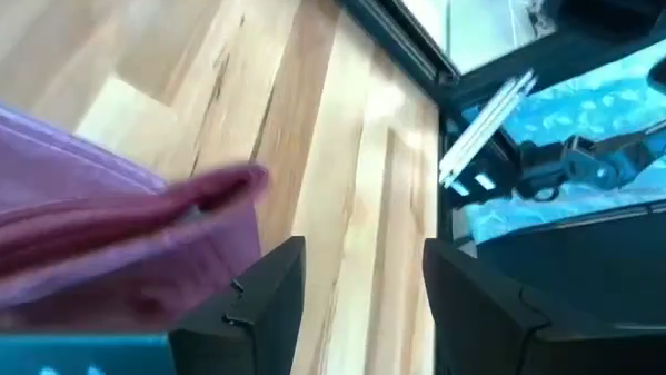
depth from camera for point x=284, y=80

10.9 in

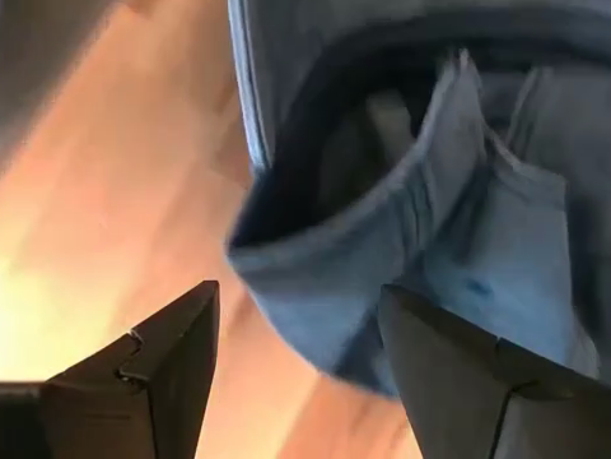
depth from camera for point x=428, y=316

3.4 in

